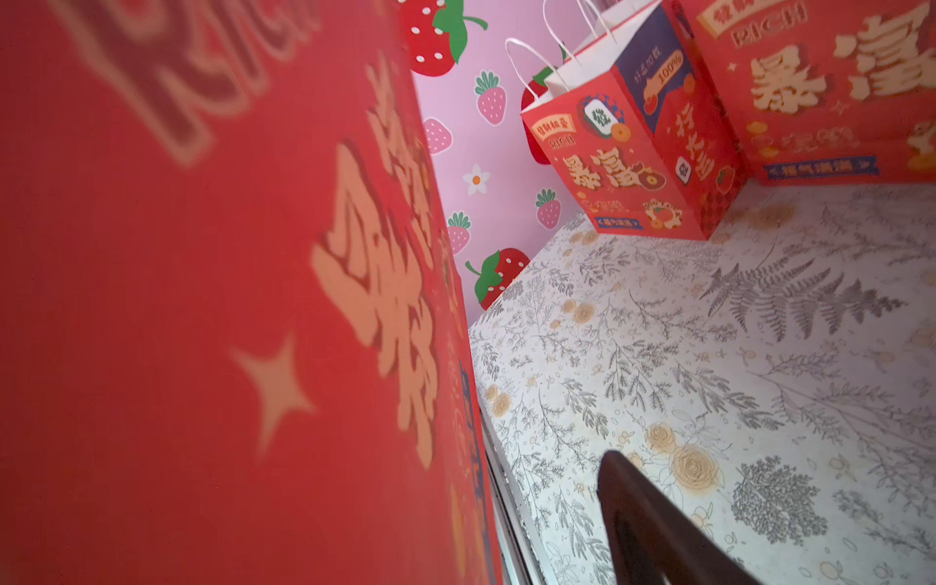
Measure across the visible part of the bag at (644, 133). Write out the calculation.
Real size ≈ 30.5 cm
Edge pixels: (586, 47), (711, 233)
Size in the image = √((711 − 586)² + (233 − 47)²) = 224 px
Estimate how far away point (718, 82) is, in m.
0.39
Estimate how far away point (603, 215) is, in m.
0.60
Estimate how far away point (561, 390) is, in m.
0.49
